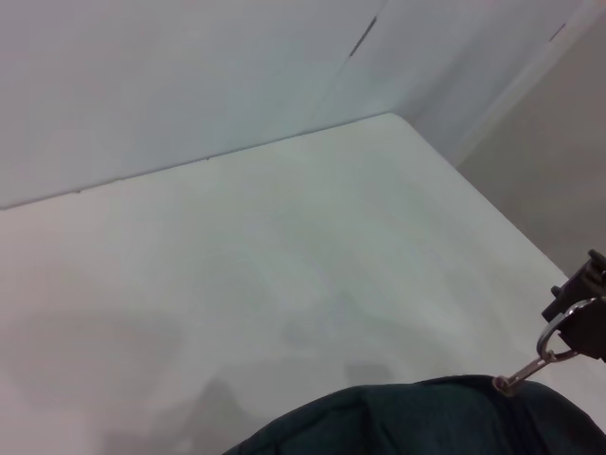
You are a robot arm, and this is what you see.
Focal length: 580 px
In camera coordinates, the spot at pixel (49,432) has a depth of 12 in.
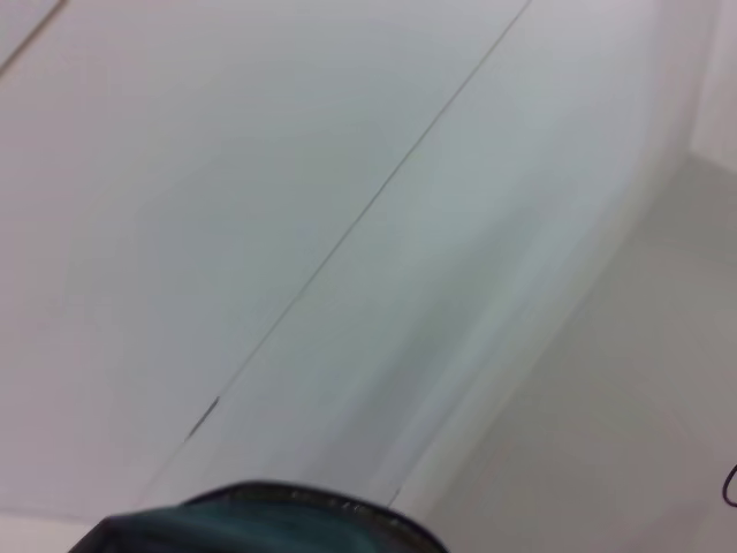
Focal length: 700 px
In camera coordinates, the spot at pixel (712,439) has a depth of 62 in.
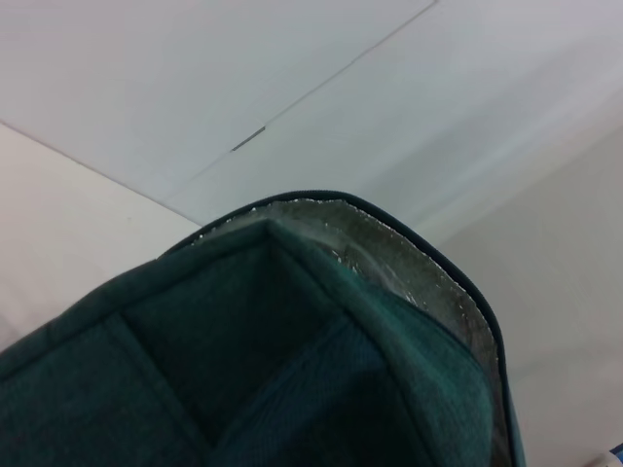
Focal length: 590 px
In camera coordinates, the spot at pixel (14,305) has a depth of 13 in.
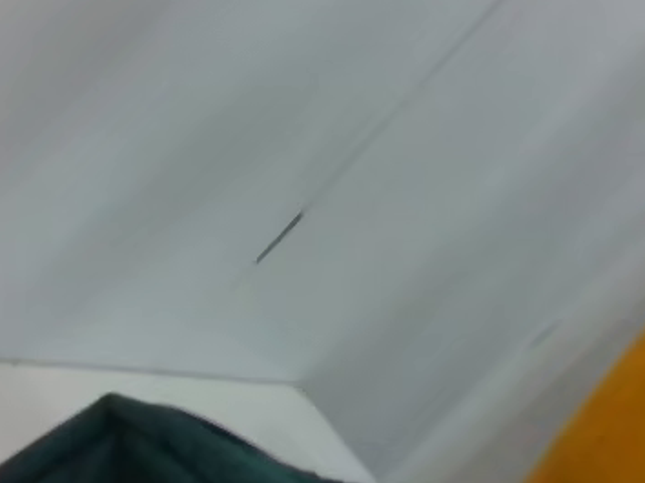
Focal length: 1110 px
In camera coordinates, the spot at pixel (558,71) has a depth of 31 in.
